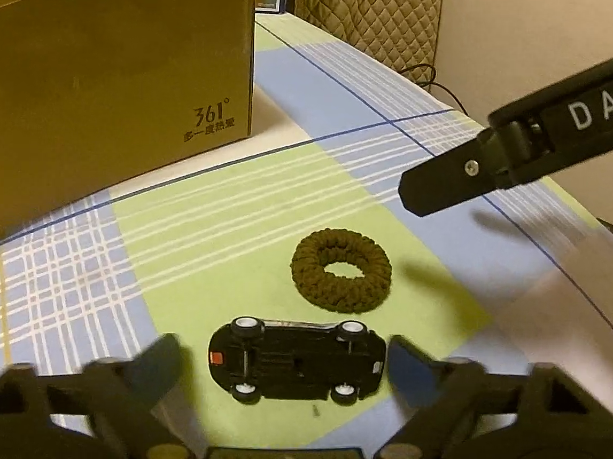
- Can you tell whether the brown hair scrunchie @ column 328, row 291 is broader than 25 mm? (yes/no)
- Yes
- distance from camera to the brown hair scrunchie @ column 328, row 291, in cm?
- Estimated at 17.6 cm.
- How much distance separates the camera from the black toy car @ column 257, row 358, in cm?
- Somewhere near 14.3 cm.
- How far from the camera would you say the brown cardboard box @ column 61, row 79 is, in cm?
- It's about 16.4 cm away.
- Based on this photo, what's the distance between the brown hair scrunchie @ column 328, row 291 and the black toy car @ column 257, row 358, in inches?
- 1.9 in
